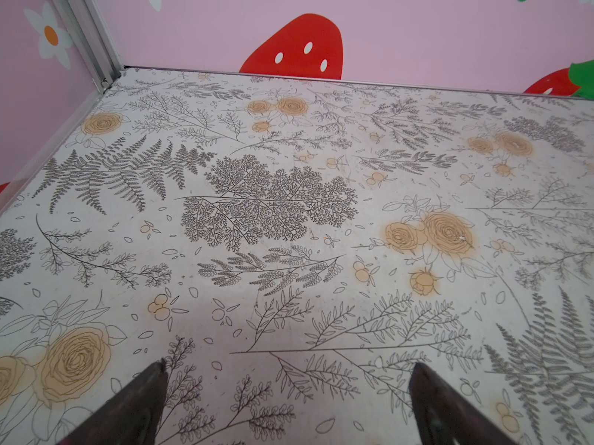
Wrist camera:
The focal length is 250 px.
- Estimate the camera's range to the spot at (543, 317).
A) 20 mm
B) 41 mm
C) 174 mm
D) 85 mm
- C
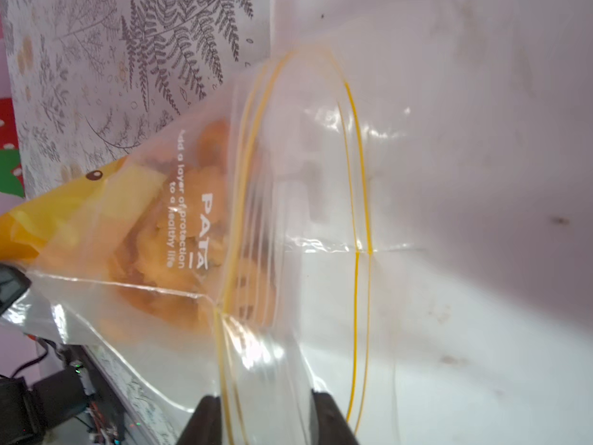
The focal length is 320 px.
- Estimate the camera's range to the spot at (561, 41).
A) 103 mm
B) 198 mm
C) 53 mm
- A
